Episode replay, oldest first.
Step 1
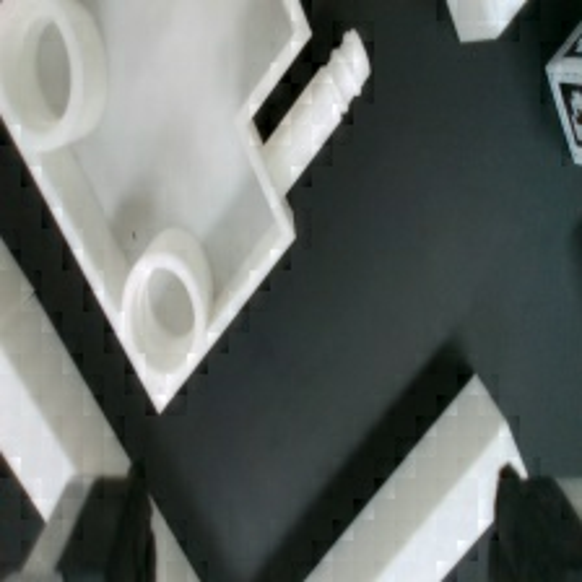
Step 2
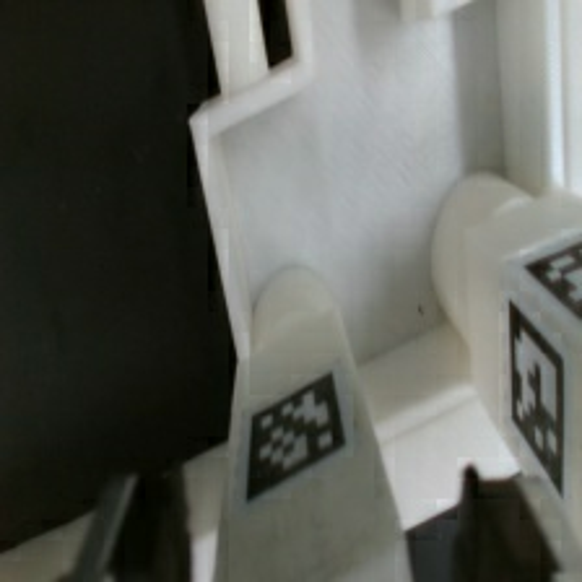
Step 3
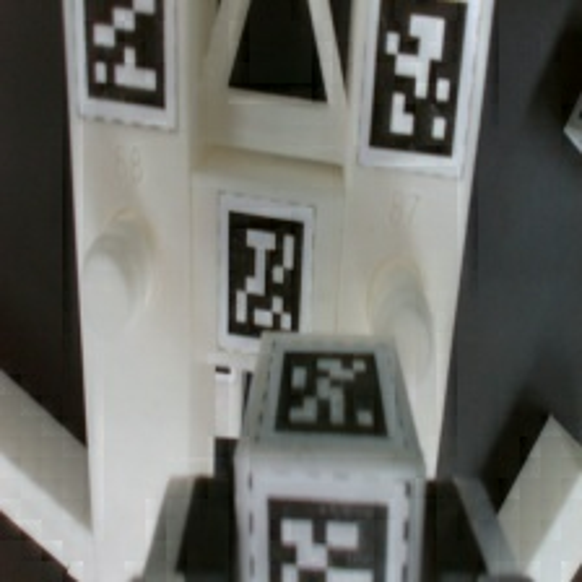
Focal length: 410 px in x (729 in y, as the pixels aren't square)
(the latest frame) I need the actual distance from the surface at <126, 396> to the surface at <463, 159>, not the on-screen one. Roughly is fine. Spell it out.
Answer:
Nine centimetres.
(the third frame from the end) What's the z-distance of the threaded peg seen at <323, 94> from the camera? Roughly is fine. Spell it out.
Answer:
Sixteen centimetres.
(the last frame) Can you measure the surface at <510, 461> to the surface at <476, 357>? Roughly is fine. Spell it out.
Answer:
Four centimetres.
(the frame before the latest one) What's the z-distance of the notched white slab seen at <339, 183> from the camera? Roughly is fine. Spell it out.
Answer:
Fourteen centimetres.
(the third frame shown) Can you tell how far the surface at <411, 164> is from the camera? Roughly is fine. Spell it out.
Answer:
Ten centimetres.
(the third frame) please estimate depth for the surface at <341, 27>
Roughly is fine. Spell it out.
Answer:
Nineteen centimetres.
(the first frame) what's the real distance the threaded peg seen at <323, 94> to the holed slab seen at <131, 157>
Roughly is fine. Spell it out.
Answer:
Nine centimetres.
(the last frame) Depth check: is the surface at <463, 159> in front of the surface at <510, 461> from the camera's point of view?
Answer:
Yes.
